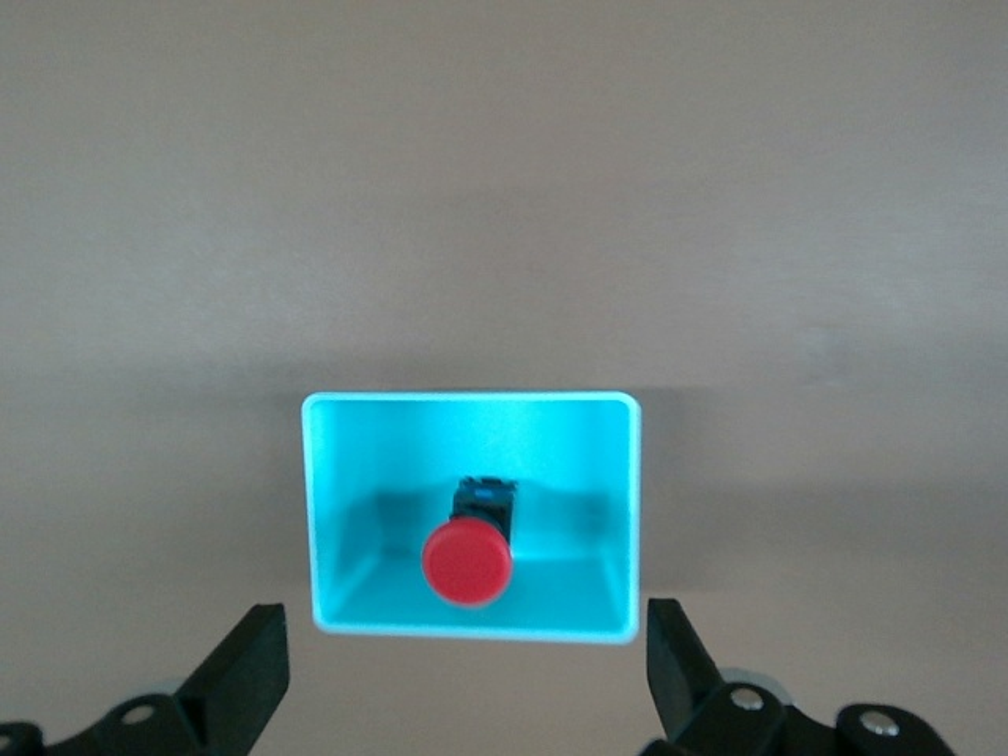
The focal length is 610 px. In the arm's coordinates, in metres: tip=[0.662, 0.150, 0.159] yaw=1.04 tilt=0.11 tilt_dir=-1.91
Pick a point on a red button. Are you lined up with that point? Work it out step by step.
Red button: pixel (466, 555)
Going straight down, the gripper lands at: (524, 467)
Error right in the picture: about -0.017 m
Error up in the picture: about -0.018 m
Picture right, in the arm's axes = (cos(yaw), sin(yaw)) = (cos(1.04), sin(1.04)) = (0.506, 0.862)
Picture up, in the arm's axes = (-sin(yaw), cos(yaw)) = (-0.862, 0.506)
Move = error right * picture right + error up * picture up = -0.017 * (0.506, 0.862) + (-0.018) * (-0.862, 0.506) = (0.007, -0.024) m
New position = tip + move = (0.662, 0.150) + (0.007, -0.024) = (0.669, 0.126) m
Distance to move = sqrt(0.007^2 + (-0.024)^2) = 0.025 m
Lined up (within 0.02 m)? 0.025 >= 0.02, so no
